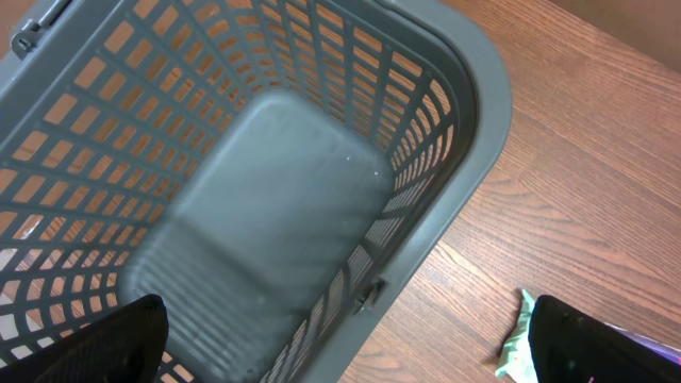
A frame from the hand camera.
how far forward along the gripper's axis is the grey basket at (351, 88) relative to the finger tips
29.0 cm.
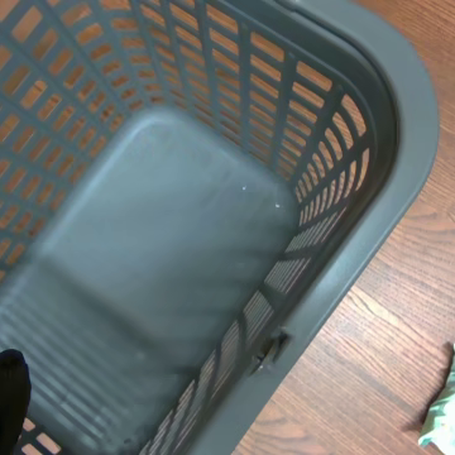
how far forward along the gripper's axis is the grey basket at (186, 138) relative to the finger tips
40.1 cm.
